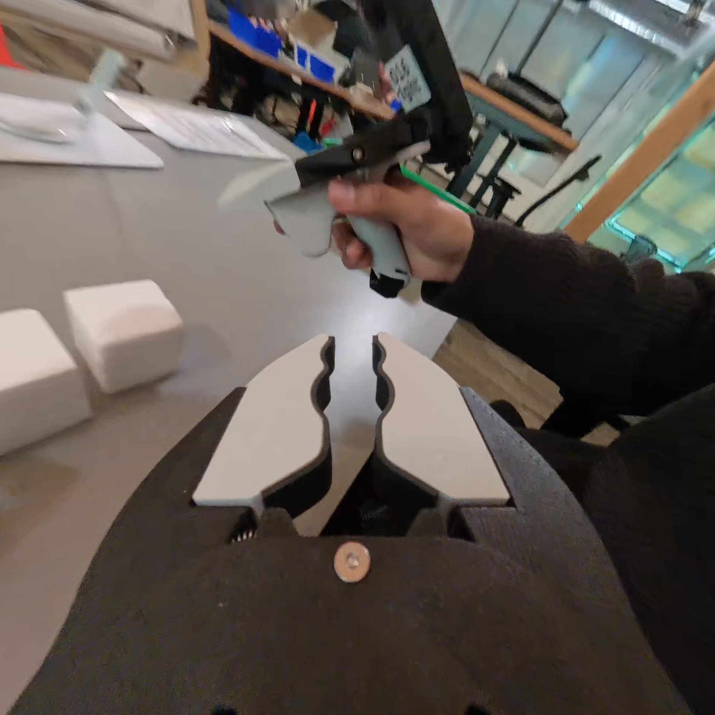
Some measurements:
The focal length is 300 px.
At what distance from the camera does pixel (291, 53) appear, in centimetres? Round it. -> 228 cm
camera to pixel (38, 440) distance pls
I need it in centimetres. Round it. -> 17 cm
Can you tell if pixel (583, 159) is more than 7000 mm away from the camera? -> No
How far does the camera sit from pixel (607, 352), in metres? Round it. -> 0.26 m
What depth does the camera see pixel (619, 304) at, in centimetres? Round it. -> 24 cm
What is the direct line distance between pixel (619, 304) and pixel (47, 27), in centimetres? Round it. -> 56 cm
